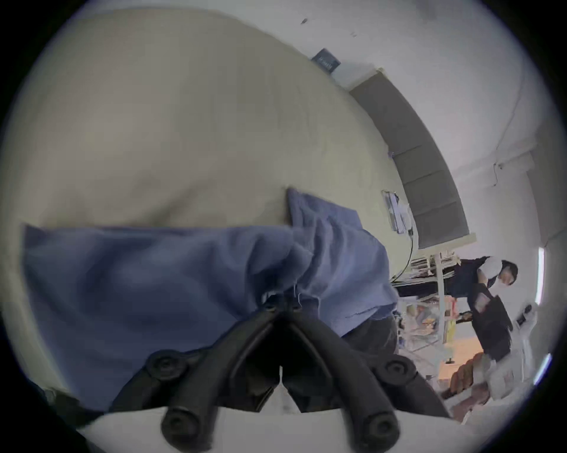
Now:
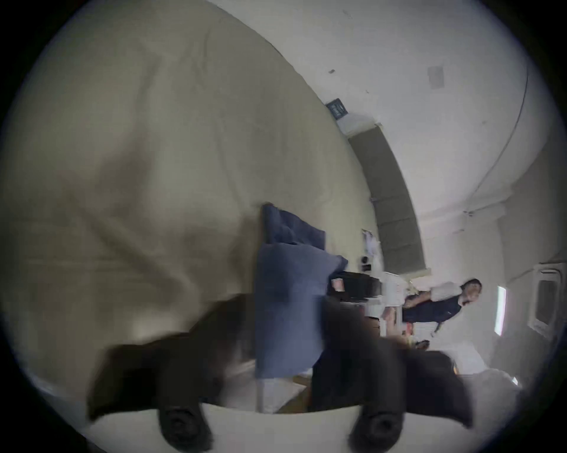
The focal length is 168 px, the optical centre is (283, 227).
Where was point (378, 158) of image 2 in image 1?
[388, 106]
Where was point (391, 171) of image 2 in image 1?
[407, 117]
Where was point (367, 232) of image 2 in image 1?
[391, 194]
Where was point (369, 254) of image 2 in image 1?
[397, 221]
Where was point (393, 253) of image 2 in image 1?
[428, 217]
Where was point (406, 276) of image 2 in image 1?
[448, 245]
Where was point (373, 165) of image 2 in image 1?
[385, 115]
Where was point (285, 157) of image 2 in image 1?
[180, 108]
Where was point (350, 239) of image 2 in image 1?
[355, 205]
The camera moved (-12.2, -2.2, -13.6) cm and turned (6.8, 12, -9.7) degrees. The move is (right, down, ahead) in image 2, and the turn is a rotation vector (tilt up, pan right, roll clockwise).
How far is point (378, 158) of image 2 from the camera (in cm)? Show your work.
Same point in image 1: (388, 106)
Lens distortion: too large to triangulate
Estimated depth ≈ 101.8 cm
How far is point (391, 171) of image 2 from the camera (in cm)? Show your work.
Same point in image 1: (407, 117)
Lens distortion: too large to triangulate
Estimated depth ≈ 94.8 cm
